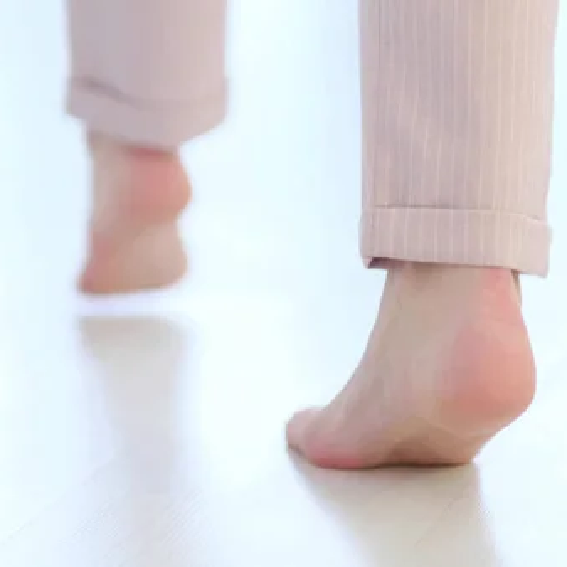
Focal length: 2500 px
[request] Is the surface at (x=498, y=310) or the surface at (x=51, y=322) the nearer one?
a) the surface at (x=498, y=310)
b) the surface at (x=51, y=322)
[reply] a) the surface at (x=498, y=310)
[request] Can you tell if the rolled trouser cuff near (x=456, y=238) is more than 0.8 meters away from the camera?
a) No
b) Yes
[reply] b) Yes
[request] Please compute the straight-line distance between the surface at (x=544, y=312) and the rolled trouser cuff near (x=456, y=238).
a) 0.3 meters
b) 0.5 meters
c) 0.2 meters
[reply] b) 0.5 meters
[request] Estimate how far from the lens the surface at (x=476, y=374) is.
a) 1.8 meters
b) 1.1 meters
[reply] a) 1.8 meters
[request] please estimate depth for the surface at (x=544, y=312)
a) 5.1 meters
b) 2.3 meters
c) 7.6 meters
d) 3.4 meters
[reply] b) 2.3 meters
[request] Using depth, how far is the surface at (x=476, y=374) from the surface at (x=51, y=322)?
a) 0.6 meters
b) 0.3 meters
[reply] a) 0.6 meters
